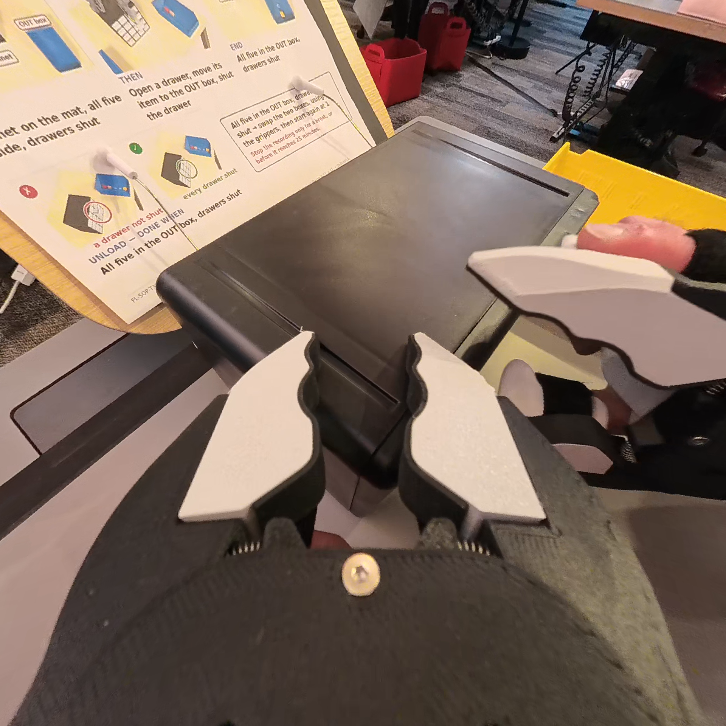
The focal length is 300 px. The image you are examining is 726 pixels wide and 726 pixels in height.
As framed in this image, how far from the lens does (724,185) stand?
2044mm

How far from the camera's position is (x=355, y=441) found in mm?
122

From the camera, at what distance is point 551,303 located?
3.87 inches

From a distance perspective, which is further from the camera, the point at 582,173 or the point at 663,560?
the point at 582,173

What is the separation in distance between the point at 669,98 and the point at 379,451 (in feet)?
7.968

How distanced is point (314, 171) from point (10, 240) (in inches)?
8.16

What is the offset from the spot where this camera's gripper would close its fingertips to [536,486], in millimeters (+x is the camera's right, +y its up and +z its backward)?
(37, -37, 76)

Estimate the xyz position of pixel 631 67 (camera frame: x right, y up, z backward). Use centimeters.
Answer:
(270.3, 298.2, -306.9)

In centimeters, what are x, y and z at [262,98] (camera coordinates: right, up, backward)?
(-8.0, 21.0, -24.2)

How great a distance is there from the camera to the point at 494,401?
90mm

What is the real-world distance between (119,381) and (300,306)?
1.078ft

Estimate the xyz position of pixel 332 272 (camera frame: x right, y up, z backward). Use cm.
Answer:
(-1.7, 5.0, -16.6)

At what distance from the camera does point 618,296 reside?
0.091 metres

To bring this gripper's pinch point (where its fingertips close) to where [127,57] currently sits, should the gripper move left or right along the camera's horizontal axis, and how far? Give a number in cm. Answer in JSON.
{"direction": "left", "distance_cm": 14.7}

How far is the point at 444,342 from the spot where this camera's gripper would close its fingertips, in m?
0.039

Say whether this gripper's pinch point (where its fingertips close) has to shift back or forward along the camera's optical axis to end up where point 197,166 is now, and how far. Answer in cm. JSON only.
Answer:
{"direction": "forward", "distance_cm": 7.2}

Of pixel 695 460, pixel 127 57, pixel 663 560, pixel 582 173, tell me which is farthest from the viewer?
pixel 582 173

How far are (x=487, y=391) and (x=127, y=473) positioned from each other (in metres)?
0.364

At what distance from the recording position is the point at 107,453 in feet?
1.035

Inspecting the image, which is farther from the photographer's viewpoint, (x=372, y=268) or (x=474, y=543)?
(x=372, y=268)

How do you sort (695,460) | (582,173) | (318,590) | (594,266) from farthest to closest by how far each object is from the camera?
1. (582,173)
2. (695,460)
3. (594,266)
4. (318,590)

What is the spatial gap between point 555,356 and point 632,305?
14.37 inches

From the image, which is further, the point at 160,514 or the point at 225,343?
the point at 225,343

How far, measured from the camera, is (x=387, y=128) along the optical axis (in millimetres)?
324

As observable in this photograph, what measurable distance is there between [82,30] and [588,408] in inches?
13.78

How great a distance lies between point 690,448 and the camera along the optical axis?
119 millimetres

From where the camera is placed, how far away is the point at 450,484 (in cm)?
6.6
